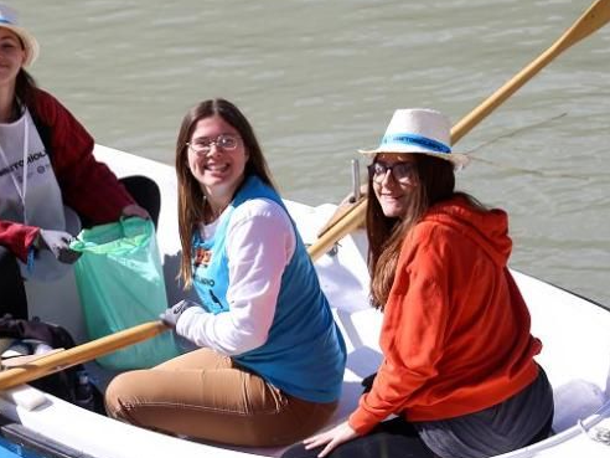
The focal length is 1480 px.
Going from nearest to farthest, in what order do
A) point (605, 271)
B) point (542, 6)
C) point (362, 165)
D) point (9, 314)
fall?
point (9, 314)
point (605, 271)
point (362, 165)
point (542, 6)

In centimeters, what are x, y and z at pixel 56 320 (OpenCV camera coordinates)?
(-82, 30, 484)

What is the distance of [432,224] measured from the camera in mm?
3374

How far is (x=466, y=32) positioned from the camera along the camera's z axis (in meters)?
8.00

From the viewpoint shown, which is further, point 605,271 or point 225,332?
point 605,271

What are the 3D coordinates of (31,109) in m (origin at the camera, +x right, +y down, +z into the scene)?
(-0.87, -0.38, 4.72)

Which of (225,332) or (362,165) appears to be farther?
(362,165)

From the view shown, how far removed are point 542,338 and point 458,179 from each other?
7.54 ft

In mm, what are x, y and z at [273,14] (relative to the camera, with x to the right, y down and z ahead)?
(-182, -1214, 8499)

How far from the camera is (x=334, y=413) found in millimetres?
4068

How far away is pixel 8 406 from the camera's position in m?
3.93

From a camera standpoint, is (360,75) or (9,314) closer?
(9,314)

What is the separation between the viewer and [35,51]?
15.1 feet

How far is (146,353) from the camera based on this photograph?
4517 millimetres

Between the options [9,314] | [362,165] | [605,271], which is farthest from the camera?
[362,165]

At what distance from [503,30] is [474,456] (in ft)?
15.5

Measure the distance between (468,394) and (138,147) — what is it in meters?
3.66

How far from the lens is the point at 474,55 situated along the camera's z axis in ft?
25.3

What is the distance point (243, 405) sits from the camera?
3.88 meters

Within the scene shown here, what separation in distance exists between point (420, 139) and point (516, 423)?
2.47 ft

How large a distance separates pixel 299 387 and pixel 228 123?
28.6 inches

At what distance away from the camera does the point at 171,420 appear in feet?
12.9

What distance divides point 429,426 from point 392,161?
0.66 metres
